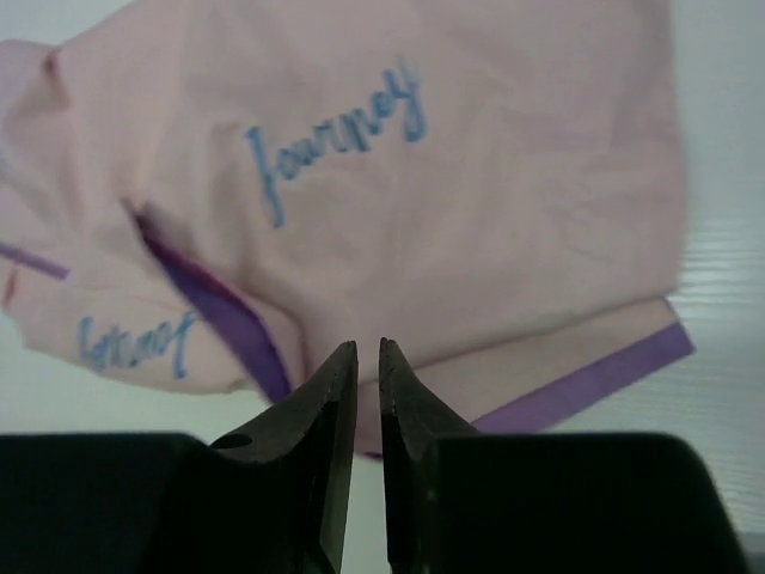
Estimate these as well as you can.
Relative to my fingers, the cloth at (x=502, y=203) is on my right.
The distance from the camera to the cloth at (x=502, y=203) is 0.251 m.
